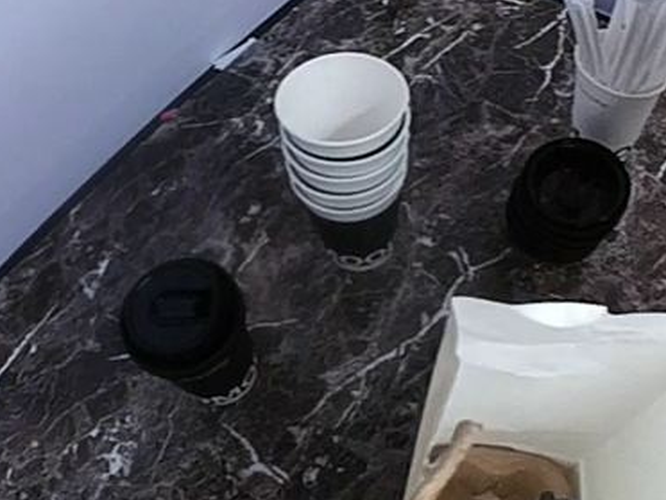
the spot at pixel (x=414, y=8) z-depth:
28.0 in
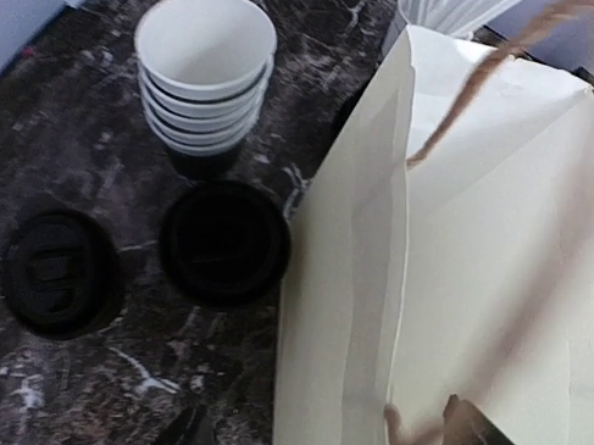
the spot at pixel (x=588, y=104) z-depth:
6.6 in
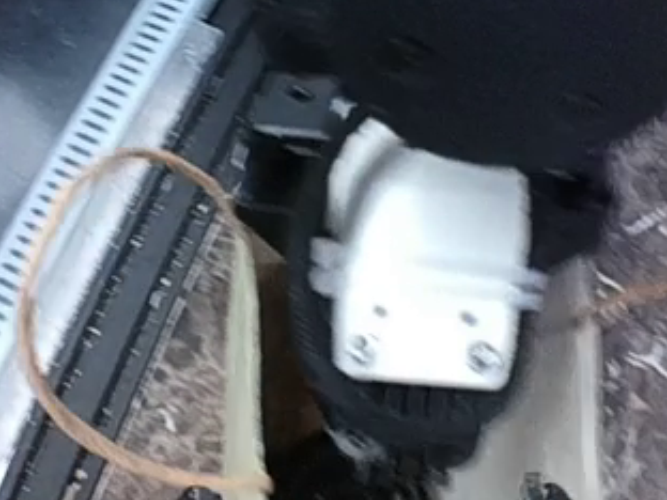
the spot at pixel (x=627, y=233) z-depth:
23.5 in
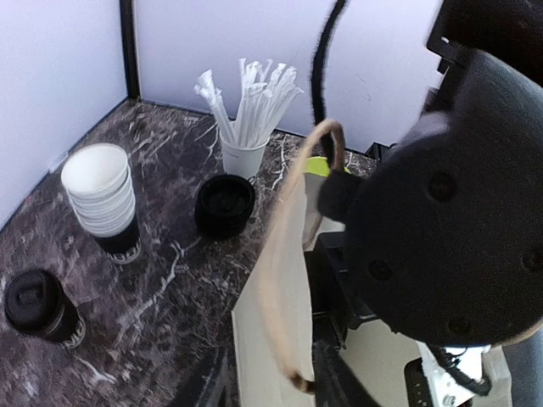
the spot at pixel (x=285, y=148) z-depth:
26.2 in
